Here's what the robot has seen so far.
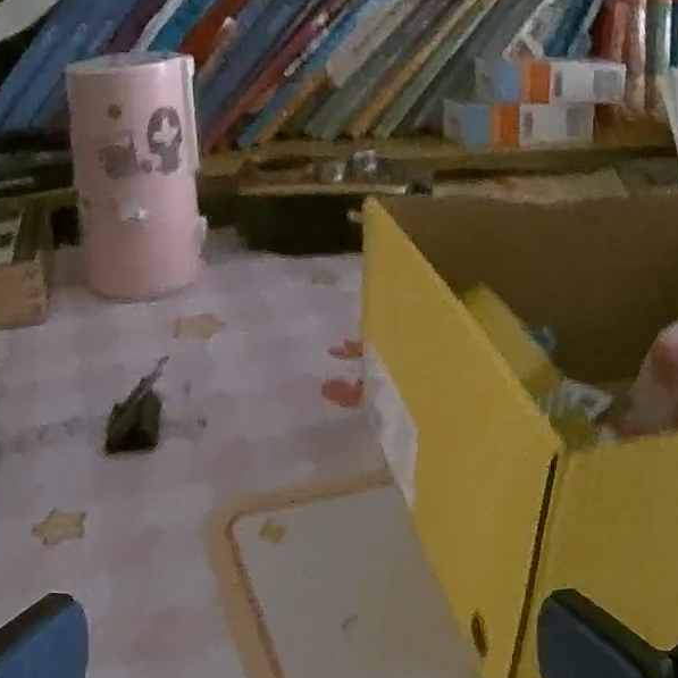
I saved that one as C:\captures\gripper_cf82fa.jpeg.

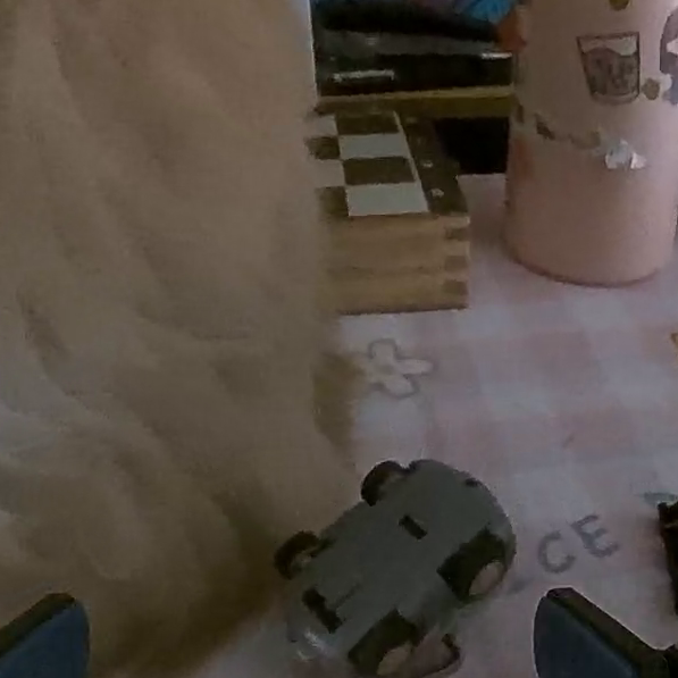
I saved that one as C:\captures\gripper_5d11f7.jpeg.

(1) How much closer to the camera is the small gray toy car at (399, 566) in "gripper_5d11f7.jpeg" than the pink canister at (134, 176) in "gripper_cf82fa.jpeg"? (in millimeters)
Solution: 335 mm
